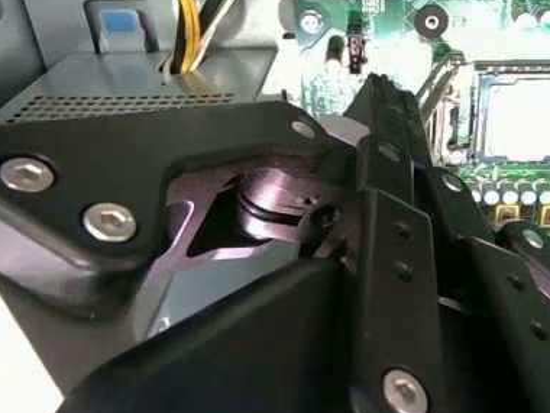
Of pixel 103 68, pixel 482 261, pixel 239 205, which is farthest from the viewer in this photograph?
pixel 103 68

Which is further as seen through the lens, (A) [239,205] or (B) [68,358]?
(A) [239,205]

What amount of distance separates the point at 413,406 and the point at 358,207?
0.041 metres

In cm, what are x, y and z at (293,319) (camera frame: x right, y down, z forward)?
(0.3, 1.5, 7.8)

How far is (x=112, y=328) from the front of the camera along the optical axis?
75 millimetres

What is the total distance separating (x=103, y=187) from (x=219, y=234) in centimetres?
4.0

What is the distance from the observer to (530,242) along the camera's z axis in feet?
0.379

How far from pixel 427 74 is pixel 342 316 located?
0.152m

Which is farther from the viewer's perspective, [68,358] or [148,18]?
[148,18]

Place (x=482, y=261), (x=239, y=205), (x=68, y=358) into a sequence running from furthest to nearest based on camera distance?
(x=239, y=205)
(x=482, y=261)
(x=68, y=358)

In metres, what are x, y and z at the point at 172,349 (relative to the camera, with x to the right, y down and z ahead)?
(-0.011, 0.016, 0.068)

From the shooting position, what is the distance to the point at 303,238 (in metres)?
0.116

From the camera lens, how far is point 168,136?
0.095 meters

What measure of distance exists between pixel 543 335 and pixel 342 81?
5.90 inches

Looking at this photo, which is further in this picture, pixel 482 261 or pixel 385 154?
pixel 385 154

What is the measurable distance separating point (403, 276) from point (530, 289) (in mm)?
25

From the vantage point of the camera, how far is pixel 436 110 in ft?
0.700

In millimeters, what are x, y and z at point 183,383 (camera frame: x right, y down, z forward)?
(-10, 19, 65)

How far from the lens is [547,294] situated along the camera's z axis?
0.354 feet

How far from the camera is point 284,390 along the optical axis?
68 mm

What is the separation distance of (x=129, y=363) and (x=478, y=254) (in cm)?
6.1

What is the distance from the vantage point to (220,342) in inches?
2.77

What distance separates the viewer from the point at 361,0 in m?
0.196
